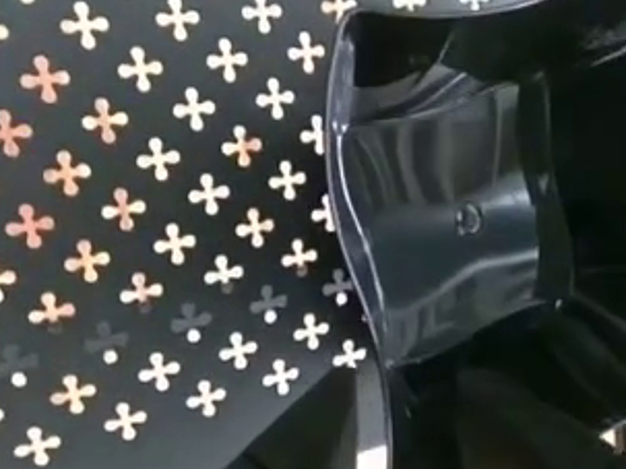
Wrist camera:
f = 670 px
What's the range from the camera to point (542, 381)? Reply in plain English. Point (542, 381) sits about 14.4 cm away.
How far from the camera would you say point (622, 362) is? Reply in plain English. That's 14.1 cm.
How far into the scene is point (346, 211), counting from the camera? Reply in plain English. Point (346, 211) sits about 14.0 cm away.
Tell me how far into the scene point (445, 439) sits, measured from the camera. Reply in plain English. It's about 13.1 cm away.
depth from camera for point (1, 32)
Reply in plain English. Maybe 11.3 cm.
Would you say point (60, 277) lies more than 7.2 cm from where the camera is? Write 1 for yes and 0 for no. 1
